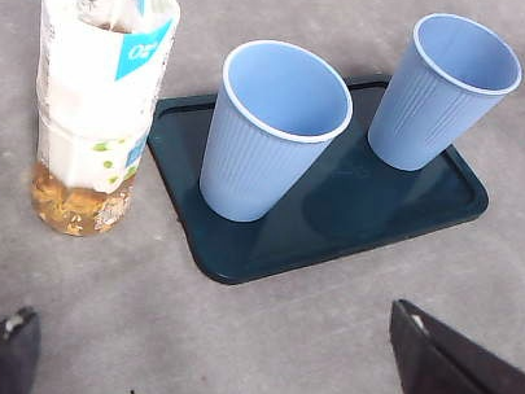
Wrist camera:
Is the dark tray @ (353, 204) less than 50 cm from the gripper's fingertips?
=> Yes
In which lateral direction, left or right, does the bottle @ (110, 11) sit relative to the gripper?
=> Left
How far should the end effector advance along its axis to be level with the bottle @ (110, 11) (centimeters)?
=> Approximately 15.6 cm
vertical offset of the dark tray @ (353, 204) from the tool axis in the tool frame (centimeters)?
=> Down 10.6 cm
